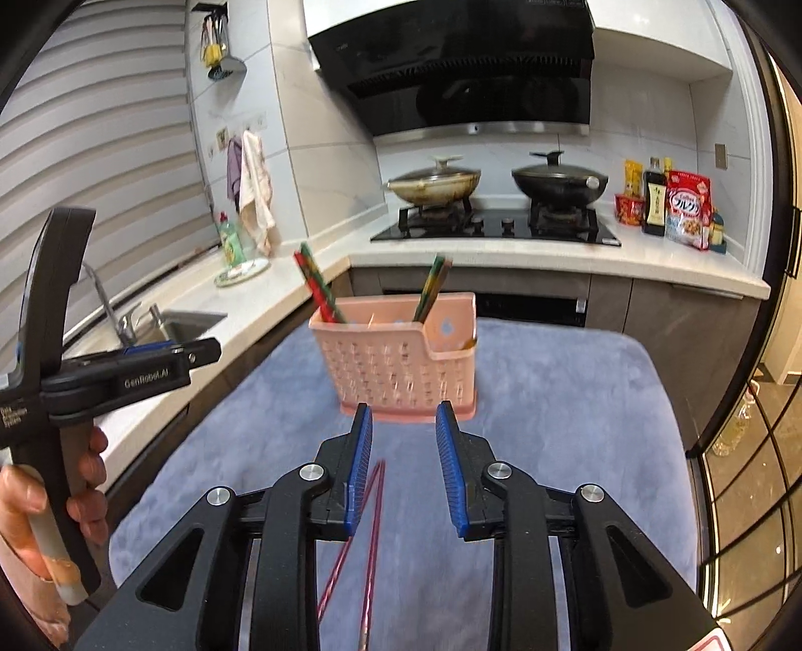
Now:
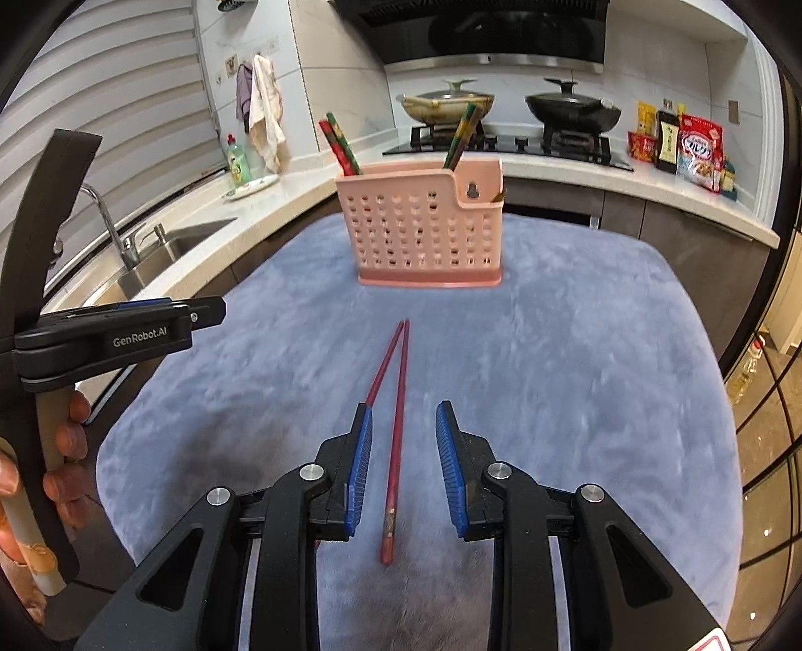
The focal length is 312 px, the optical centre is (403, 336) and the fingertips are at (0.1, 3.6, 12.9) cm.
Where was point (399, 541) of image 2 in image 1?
[372, 649]
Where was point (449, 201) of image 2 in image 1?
[420, 352]
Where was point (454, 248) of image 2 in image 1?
[428, 390]
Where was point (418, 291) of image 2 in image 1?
[394, 426]
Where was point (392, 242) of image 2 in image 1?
[368, 382]
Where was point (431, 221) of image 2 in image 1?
[404, 367]
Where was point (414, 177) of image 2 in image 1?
[385, 332]
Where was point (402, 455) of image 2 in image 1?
[377, 576]
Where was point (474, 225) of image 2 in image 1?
[446, 369]
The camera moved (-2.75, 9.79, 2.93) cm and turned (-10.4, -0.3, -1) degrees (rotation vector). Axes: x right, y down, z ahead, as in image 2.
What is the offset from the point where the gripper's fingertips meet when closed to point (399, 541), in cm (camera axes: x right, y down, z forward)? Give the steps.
Match in image 1: (372, 649)
Lens distortion: too large to triangulate
Depth ≈ 17.7 cm
Right of the camera ≈ -0.2 cm
Down from the camera ≈ 13.8 cm
From the fingertips = (right, down, depth) − fingertips = (-0.2, 13.8, 17.7) − (0.1, 3.6, 12.9) = (-0.3, 10.2, 4.8) cm
Would the fingertips close on that exact spot? no
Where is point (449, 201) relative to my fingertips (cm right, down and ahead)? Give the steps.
Match in image 1: (420, 352)
Lens distortion: too large to triangulate
Depth ≈ 30.1 cm
Right of the camera ≈ 4.8 cm
Down from the camera ≈ -14.1 cm
From the fingertips = (right, down, depth) − fingertips = (4.8, -14.1, 30.1) − (0.1, 3.6, 12.9) = (4.7, -17.7, 17.2) cm
Would the fingertips close on that exact spot? no
